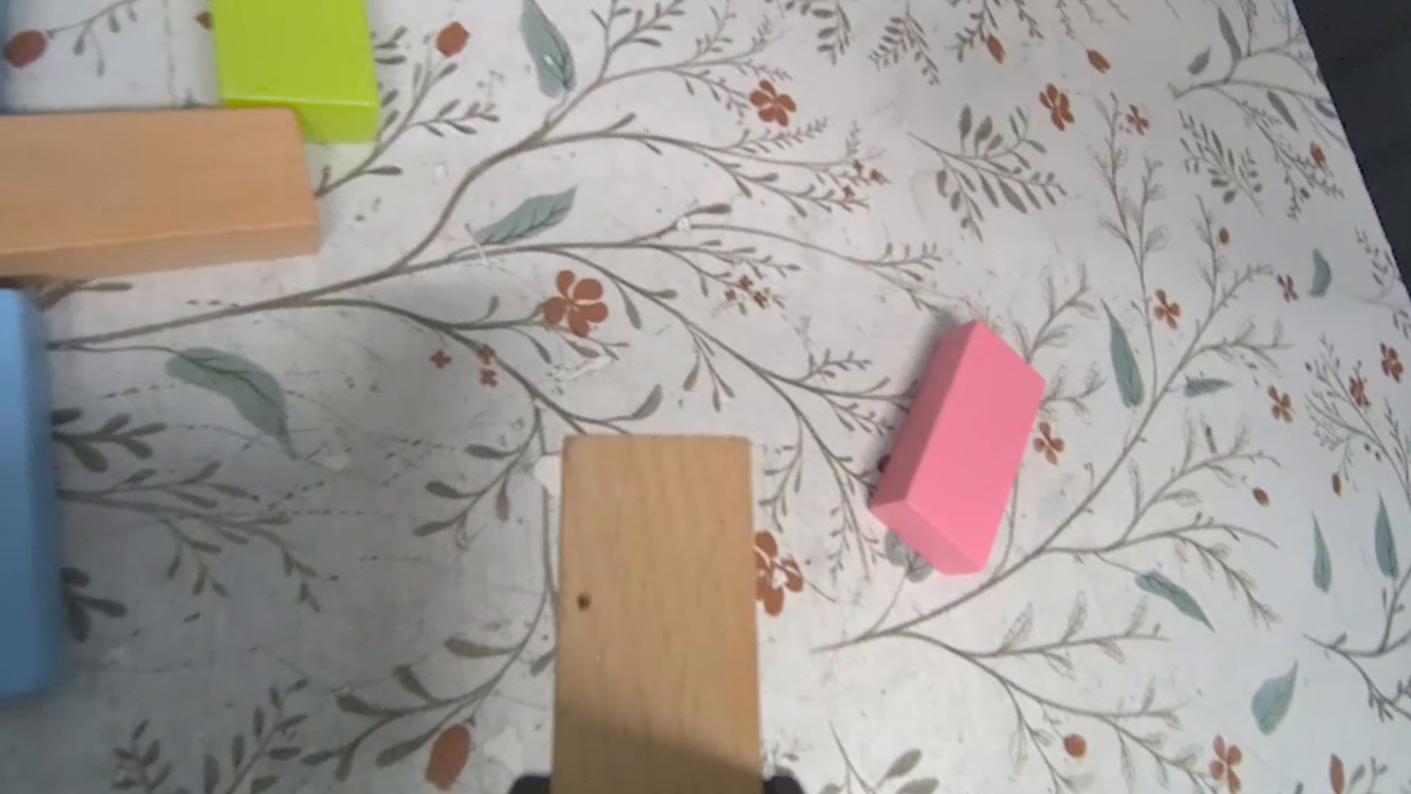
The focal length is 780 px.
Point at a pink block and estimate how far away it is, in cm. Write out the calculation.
Pixel: (940, 501)
Opposite edges: (920, 554), (1005, 345)
Size in the image = sqrt((1005 - 920)^2 + (554 - 345)^2) = 226 px
Real size: about 6.2 cm
Distance from the camera = focal length * real size / size in the image = 780 * 6.2 / 226 = 21.4 cm
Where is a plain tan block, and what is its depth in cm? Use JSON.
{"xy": [90, 194], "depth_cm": 13.6}
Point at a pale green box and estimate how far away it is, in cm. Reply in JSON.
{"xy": [288, 8], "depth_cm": 16.0}
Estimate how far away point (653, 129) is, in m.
0.208
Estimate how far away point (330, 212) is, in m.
0.167
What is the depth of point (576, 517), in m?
0.099
